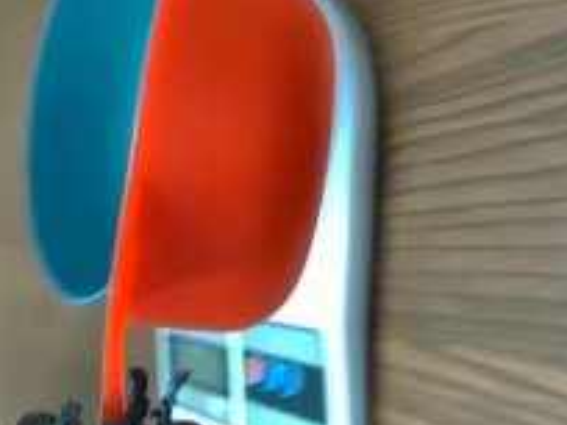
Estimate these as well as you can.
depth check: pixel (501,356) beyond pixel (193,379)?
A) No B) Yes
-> A
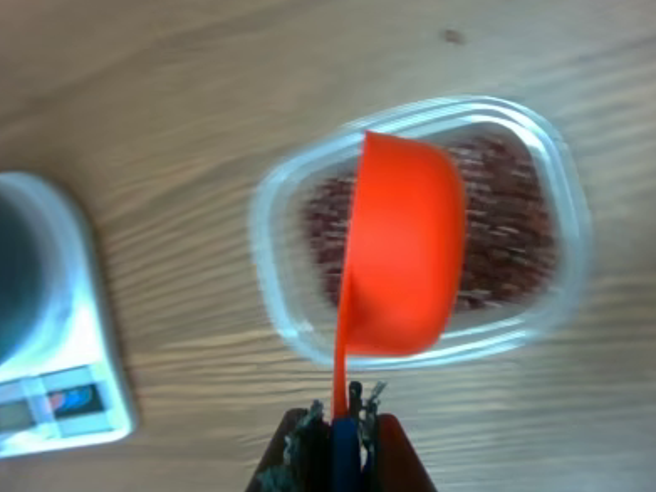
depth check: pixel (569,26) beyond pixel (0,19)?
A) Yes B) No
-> B
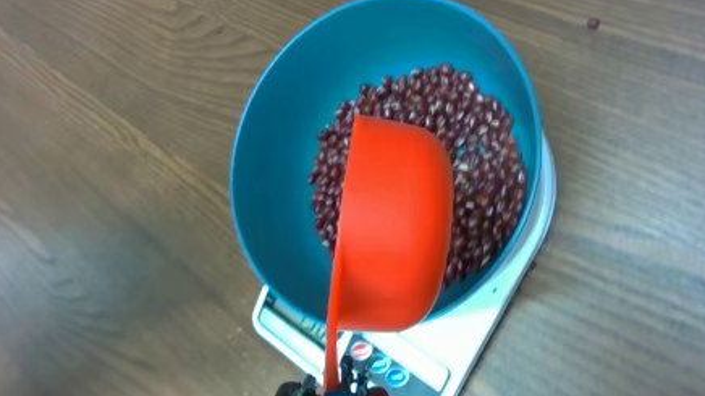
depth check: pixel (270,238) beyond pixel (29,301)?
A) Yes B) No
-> B
